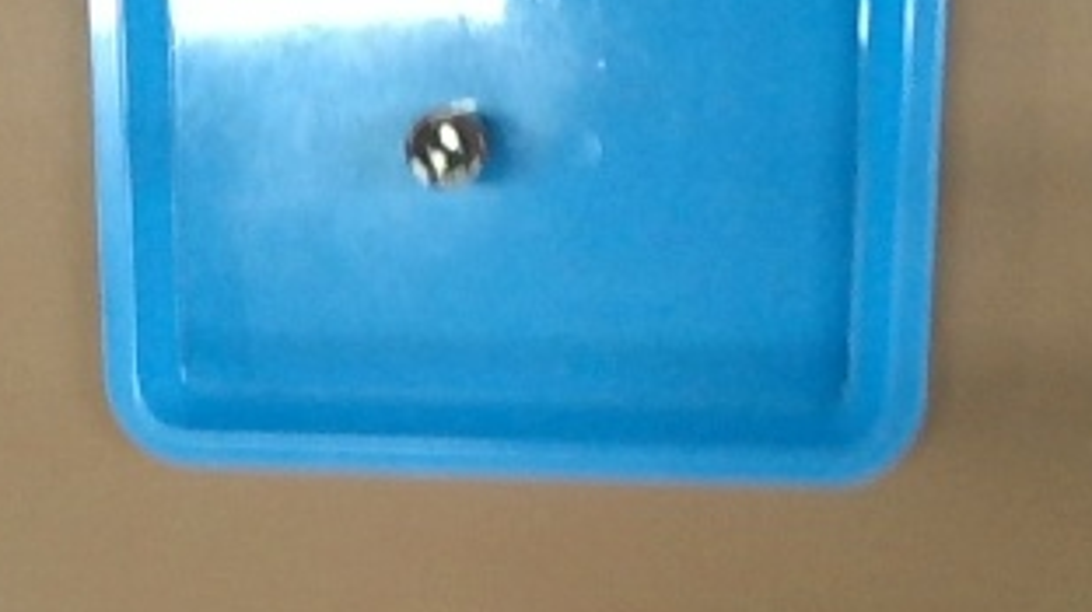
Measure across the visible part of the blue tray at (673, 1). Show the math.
Actual size: about 33.4 cm
Edges: (96, 141), (936, 141)
Size in pixels = 936 - 96 = 840 px
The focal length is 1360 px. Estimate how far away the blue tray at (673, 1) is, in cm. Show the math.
Distance = focal length * actual size / size in pixels = 1360 * 33.4 / 840 = 54.1 cm
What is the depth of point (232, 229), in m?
0.57
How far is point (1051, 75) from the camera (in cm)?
54.1
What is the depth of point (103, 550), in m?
0.60
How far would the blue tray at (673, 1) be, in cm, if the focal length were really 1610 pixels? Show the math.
Distance = focal length * actual size / size in pixels = 1610 * 33.4 / 840 = 64.0 cm
